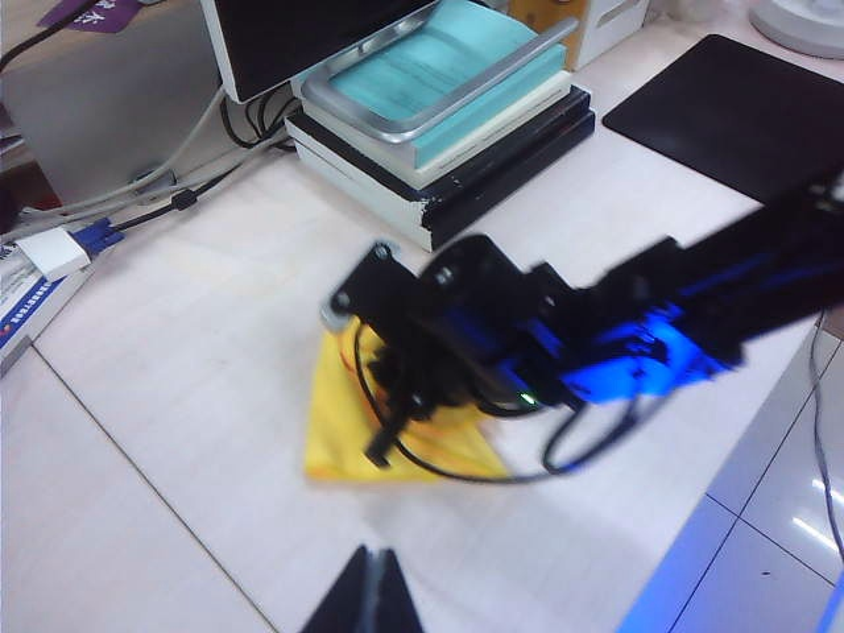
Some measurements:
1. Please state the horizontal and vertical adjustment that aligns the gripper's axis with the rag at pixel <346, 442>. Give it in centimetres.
Left: 6.0 centimetres, then down: 22.7 centimetres
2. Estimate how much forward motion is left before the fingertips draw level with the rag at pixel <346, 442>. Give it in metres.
Approximately 0.291 metres
